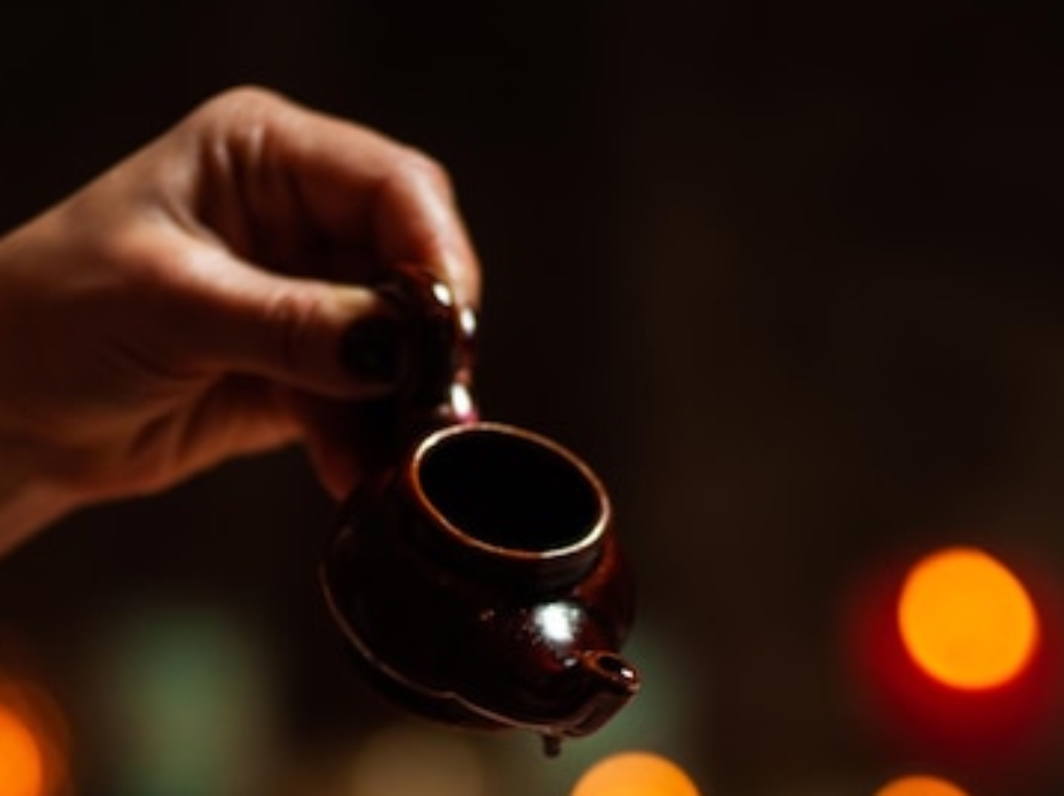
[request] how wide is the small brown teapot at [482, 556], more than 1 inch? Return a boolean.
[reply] True
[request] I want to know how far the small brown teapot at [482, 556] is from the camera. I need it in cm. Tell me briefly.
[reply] The distance from the camera to the small brown teapot at [482, 556] is 57.5 centimetres.
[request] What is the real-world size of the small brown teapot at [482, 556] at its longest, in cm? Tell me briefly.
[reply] A ruler laid along the small brown teapot at [482, 556] would read about 10.5 centimetres.
